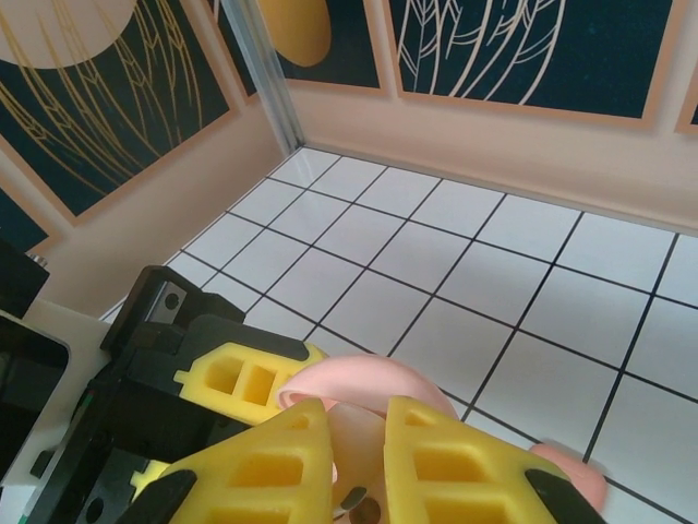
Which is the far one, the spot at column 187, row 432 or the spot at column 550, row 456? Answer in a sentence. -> Seen from the camera, of the spot at column 187, row 432 and the spot at column 550, row 456 the further one is the spot at column 550, row 456.
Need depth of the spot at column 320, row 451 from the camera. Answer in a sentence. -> Measured from the camera, the spot at column 320, row 451 is 0.069 meters away.
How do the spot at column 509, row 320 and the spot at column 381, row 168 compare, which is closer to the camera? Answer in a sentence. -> Of the spot at column 509, row 320 and the spot at column 381, row 168, the camera is closer to the spot at column 509, row 320.
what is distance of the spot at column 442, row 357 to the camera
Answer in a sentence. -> The range from the camera to the spot at column 442, row 357 is 0.447 meters.
